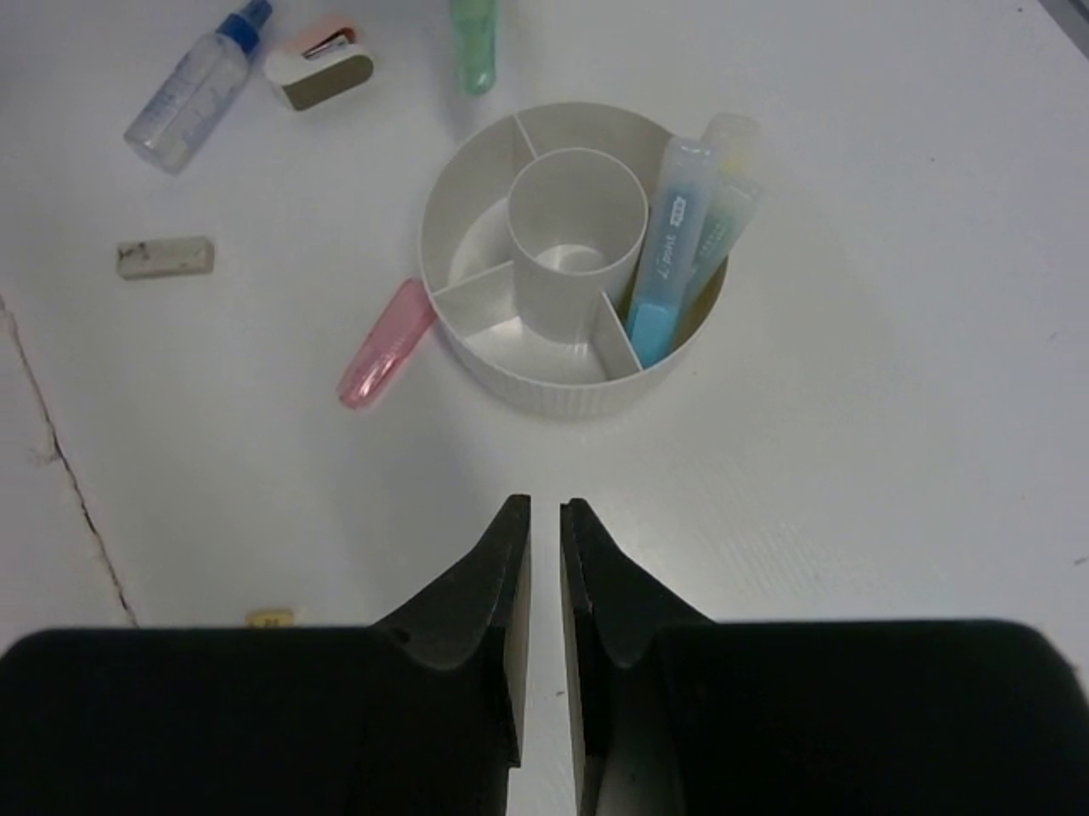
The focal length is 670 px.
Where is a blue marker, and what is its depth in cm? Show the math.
Pixel: (686, 182)
Opposite edges: (645, 247), (693, 259)
Size in the image = √((693 − 645)² + (259 − 247)²) = 49 px
Real size ≈ 2.2 cm
Distance from the camera = focal length × real size / size in the image = 670 × 2.2 / 49 = 30.1 cm
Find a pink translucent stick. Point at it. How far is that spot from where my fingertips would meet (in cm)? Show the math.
Where the fingertips would meet: at (544, 513), depth ≈ 14.9 cm
Pink translucent stick: at (405, 318), depth ≈ 39.3 cm
Ahead = object depth − fingertip depth = 39.3 − 14.9 = 24.4 cm
Right of the fingertips ≈ -8.6 cm
Down from the fingertips ≈ -7.9 cm
Distance = √(ahead² + right² + down²) = √(24.4² + (-8.6)² + (-7.9)²) = 27.1 cm
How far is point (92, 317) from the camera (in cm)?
40.4
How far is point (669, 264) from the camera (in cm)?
30.0
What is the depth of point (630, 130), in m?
0.339
